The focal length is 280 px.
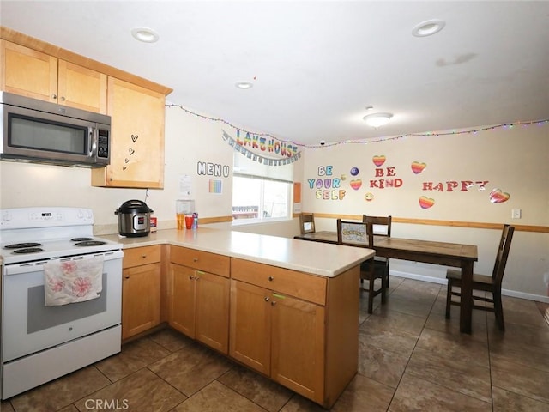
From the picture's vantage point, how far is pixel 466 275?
8.79 feet

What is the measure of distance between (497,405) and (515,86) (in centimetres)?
255

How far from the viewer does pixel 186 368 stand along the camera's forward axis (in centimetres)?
201

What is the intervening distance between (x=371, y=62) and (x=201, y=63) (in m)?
1.33

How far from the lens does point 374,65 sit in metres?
2.17

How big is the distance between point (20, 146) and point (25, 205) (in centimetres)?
53

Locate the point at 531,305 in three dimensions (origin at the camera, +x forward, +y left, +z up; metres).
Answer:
(3.39, -3.15, -1.22)

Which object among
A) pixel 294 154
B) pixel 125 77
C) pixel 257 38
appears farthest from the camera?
pixel 294 154

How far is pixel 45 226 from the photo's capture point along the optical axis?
2172 mm

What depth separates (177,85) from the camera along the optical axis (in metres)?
2.64

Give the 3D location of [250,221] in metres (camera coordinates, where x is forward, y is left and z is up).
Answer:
(4.32, 0.38, -0.23)

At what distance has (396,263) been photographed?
14.8 feet

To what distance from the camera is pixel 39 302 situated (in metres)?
1.75

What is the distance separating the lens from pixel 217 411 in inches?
63.6

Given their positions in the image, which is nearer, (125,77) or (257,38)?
(257,38)

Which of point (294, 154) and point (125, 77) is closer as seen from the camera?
point (125, 77)

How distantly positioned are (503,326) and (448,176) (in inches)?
83.6

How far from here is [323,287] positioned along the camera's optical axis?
153 centimetres

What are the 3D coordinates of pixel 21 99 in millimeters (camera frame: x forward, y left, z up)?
(1849, 1689, 714)

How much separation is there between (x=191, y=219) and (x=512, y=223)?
416 cm

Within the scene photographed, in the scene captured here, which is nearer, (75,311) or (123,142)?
(75,311)

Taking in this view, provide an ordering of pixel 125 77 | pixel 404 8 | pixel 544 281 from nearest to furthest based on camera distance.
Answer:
pixel 404 8 → pixel 125 77 → pixel 544 281

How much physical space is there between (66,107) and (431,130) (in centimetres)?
434
